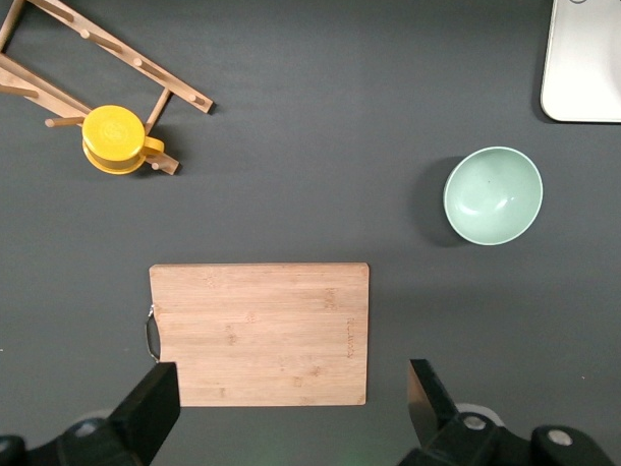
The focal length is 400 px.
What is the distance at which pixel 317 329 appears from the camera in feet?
2.010

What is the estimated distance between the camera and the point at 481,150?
1.861ft

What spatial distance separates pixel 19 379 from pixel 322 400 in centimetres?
49.7

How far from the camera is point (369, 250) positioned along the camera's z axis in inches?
23.64

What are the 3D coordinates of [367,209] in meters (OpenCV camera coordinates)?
(0.084, -0.036, 0.588)

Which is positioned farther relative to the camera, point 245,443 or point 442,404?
point 245,443

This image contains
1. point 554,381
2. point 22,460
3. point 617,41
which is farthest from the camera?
point 554,381

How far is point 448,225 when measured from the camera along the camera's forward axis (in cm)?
59.1

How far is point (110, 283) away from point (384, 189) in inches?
17.48

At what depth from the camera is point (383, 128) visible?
22.20 inches

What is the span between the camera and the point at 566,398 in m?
0.647

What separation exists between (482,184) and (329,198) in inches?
8.80

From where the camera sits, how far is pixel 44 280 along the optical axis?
615mm

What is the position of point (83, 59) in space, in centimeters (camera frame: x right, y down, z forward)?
(-31.2, -23.9, 54.9)

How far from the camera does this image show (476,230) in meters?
0.565

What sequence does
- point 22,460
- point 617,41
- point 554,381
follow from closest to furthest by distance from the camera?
1. point 22,460
2. point 617,41
3. point 554,381

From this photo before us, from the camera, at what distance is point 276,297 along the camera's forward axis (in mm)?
603

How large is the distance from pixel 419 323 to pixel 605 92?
0.426 meters

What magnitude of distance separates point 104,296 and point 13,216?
176 mm

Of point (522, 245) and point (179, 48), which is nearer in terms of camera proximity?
point (179, 48)

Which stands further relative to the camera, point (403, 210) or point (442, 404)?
point (403, 210)

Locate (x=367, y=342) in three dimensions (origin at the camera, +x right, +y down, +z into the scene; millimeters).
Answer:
(91, 176, 630)

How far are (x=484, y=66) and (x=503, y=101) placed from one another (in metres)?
0.056
